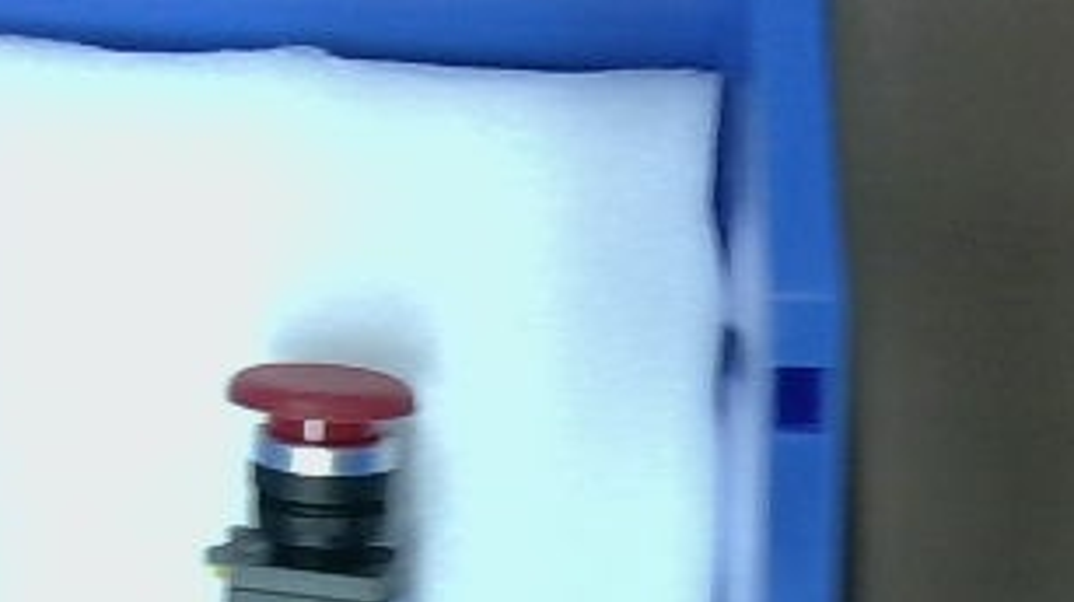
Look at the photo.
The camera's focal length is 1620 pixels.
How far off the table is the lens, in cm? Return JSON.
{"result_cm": 37.4}
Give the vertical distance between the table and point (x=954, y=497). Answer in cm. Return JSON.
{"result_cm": 0.0}
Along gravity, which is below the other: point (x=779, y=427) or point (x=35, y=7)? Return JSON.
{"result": "point (x=35, y=7)"}
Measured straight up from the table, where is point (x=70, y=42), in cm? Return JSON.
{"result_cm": 1.6}
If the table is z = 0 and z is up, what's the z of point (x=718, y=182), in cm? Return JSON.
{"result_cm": 1.6}
